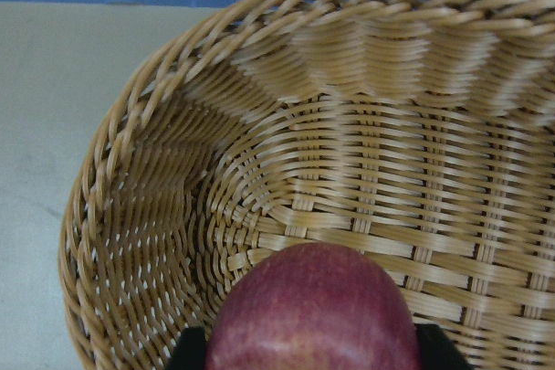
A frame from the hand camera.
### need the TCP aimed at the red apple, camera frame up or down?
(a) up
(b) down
a

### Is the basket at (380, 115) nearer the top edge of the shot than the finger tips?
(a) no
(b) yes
b

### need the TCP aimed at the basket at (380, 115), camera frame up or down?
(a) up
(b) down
a

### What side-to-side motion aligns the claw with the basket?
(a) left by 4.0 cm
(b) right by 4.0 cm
b

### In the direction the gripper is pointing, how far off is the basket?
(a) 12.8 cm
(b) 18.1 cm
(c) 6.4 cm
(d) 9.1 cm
c

